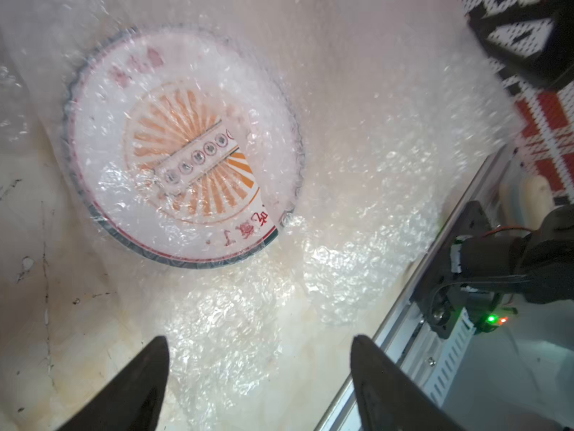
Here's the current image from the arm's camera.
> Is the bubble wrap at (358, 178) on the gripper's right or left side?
right
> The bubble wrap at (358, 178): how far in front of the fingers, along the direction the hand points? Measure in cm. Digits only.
19.4
